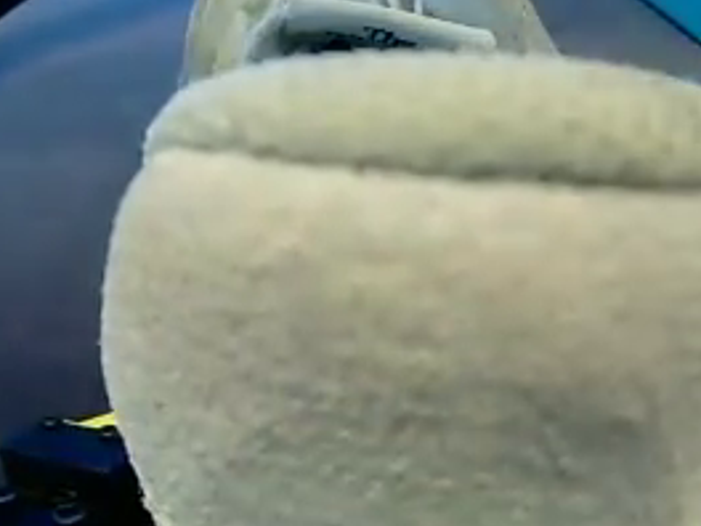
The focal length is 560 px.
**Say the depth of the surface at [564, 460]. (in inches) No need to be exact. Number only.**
2

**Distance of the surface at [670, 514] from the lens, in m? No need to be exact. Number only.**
0.05

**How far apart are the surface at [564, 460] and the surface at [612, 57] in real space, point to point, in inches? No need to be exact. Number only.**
13

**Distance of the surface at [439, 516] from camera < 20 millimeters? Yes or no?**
no

